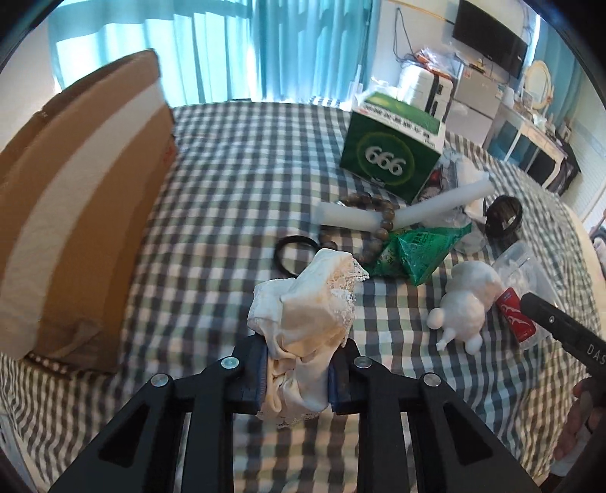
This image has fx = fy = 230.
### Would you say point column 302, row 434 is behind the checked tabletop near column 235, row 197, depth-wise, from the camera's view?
No

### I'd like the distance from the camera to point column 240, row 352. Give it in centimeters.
9 cm

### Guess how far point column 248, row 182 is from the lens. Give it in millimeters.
218 mm

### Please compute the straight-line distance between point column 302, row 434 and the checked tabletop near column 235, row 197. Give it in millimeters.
199 mm

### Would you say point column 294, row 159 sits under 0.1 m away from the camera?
No

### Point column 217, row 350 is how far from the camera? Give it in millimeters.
141 mm

